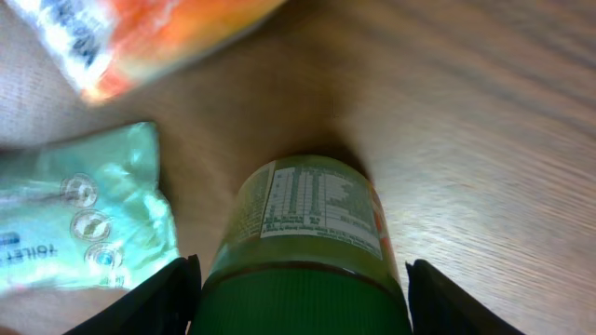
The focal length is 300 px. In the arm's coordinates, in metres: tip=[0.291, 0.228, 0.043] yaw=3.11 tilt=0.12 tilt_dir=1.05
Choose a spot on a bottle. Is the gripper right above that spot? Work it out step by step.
Bottle: pixel (307, 232)
Spot straight below the gripper: (301, 185)
Offset right in the picture ≈ 0.003 m
Offset up in the picture ≈ 0.020 m (measured in the arm's xy plane; from this camera angle, the point appears below the landing spot)
Picture right, in the arm's axes = (cos(yaw), sin(yaw)) = (cos(3.11), sin(3.11)) = (-1.000, 0.032)
Picture up, in the arm's axes = (-sin(yaw), cos(yaw)) = (-0.032, -1.000)
Move = offset right * picture right + offset up * picture up = 0.003 * (-1.000, 0.032) + 0.020 * (-0.032, -1.000) = (-0.004, -0.020) m
Goal = tip + move = (0.291, 0.228) + (-0.004, -0.020) = (0.287, 0.208) m
Length of the move = sqrt((-0.004)^2 + (-0.020)^2) = 0.02040 m
Lined up (within 0.02 m)? 0.02040 >= 0.02, so no
